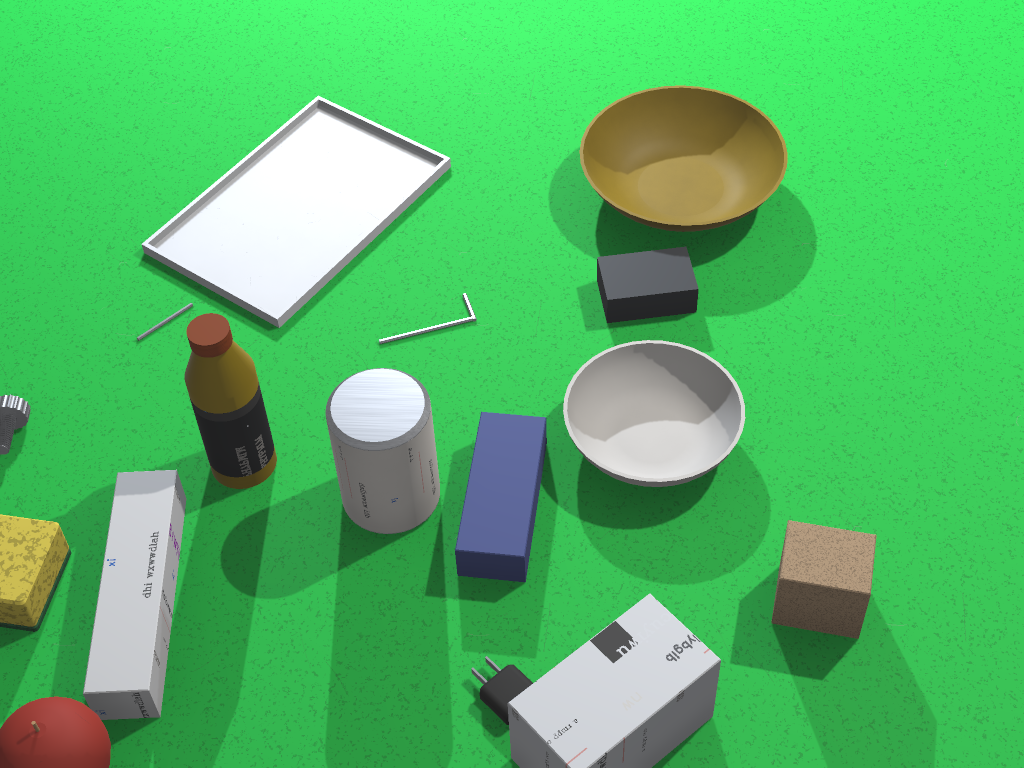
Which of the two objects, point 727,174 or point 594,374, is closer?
point 594,374

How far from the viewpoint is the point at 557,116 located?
1.45 meters

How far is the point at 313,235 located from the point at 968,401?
56.4 centimetres

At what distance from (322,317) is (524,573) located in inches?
12.24

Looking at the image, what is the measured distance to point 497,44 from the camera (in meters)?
1.52

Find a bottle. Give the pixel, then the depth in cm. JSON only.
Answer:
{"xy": [228, 405], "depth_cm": 110.8}

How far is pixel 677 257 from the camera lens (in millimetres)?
1287

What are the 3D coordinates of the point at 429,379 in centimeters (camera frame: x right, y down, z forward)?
(-6.6, -0.4, 124.8)

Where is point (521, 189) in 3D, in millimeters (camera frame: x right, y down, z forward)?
(8, -173, 1386)

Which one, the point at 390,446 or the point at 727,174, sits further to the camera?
the point at 727,174

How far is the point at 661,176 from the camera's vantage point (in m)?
1.39

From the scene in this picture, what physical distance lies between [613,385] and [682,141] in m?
0.30

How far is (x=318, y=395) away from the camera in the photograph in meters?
1.24

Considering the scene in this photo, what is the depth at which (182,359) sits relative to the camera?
4.165 feet

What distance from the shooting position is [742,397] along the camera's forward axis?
3.870ft

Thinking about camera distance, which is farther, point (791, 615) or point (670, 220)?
point (670, 220)

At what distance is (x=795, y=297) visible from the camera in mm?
1293

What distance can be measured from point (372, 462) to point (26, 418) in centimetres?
31.5

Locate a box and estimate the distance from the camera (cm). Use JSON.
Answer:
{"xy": [136, 597], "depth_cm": 108.0}
